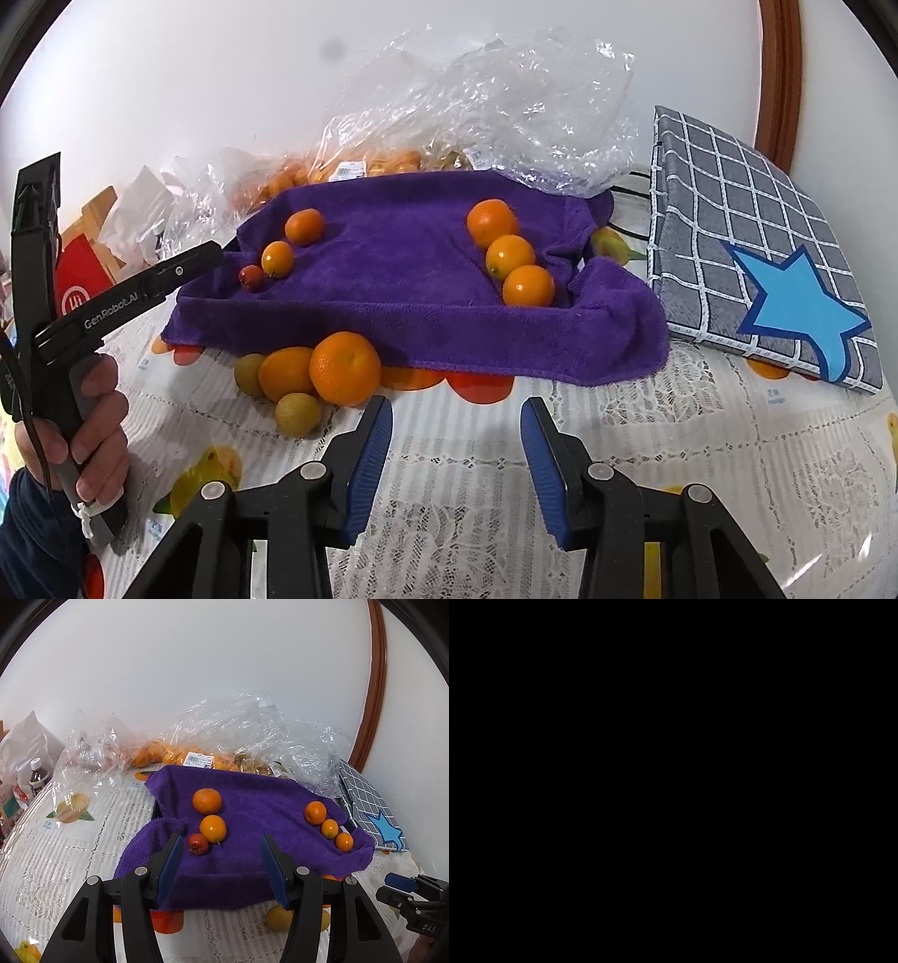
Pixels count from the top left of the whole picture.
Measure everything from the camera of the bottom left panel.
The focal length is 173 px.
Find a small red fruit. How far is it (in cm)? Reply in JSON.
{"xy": [198, 844], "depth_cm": 17.4}
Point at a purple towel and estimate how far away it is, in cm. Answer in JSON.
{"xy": [252, 801], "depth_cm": 30.4}
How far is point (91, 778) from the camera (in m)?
0.21
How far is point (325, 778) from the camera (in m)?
0.36
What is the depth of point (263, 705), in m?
0.43
